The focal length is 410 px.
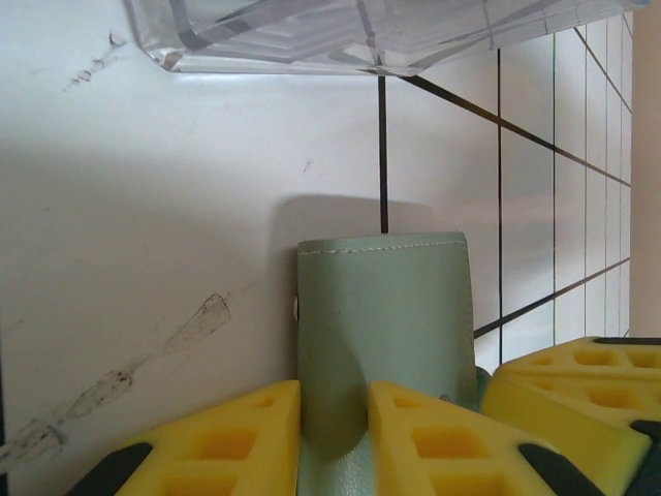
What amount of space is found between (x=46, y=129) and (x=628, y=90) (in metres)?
0.663

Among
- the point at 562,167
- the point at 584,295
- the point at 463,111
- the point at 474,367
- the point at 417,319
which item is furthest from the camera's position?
the point at 584,295

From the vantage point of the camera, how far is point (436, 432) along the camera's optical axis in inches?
2.76

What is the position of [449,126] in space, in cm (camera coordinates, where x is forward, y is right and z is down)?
(16.2, 4.8, -4.9)

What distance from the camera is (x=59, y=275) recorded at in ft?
0.213

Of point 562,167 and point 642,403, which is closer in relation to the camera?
point 642,403

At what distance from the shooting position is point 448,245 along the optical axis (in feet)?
0.410

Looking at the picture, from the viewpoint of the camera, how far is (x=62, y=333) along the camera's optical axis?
6.5 cm

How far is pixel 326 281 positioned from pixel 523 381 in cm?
6.5

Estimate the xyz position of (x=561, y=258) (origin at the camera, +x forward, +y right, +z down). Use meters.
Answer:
(0.291, 0.167, 0.006)

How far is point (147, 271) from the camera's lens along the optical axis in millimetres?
75

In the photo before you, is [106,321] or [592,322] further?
[592,322]

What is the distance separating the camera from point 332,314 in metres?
0.094

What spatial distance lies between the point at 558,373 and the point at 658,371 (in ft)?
0.078

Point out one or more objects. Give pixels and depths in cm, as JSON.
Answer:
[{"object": "card holder", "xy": [382, 310], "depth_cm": 10.3}]

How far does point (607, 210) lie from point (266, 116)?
0.457 meters

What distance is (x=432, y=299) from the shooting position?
0.118 metres

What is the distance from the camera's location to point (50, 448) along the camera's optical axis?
0.064 m
